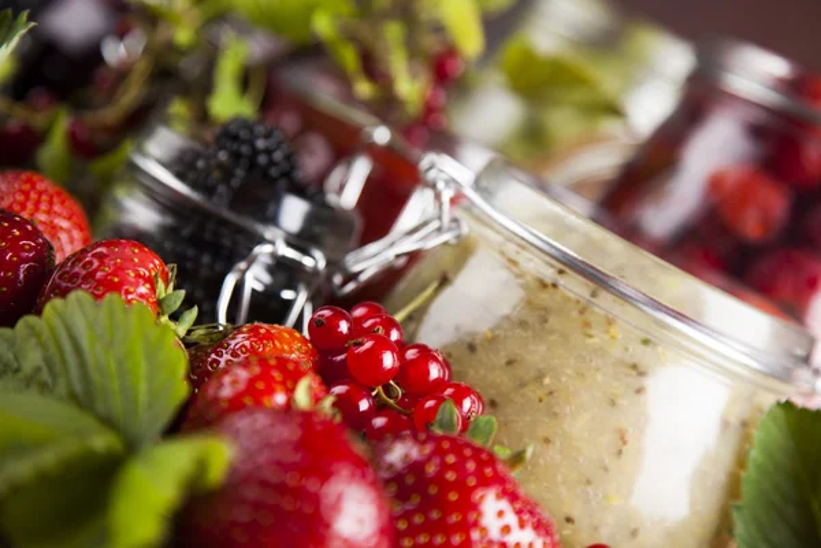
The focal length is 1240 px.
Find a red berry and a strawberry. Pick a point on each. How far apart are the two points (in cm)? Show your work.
Red berry: at (251, 389), depth ≈ 24.3 cm
Strawberry: at (119, 278), depth ≈ 27.0 cm
Difference across the image ≈ 3.9 cm
Depth difference = 27.0 - 24.3 = 2.7 cm
Total distance = √(difference across the image² + depth difference²) = √(3.9² + 2.7²) = 4.7 cm
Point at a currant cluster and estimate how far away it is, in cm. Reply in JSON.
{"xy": [385, 373], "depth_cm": 27.6}
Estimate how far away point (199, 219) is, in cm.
35.0
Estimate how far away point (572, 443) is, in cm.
29.8
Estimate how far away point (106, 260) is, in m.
0.272
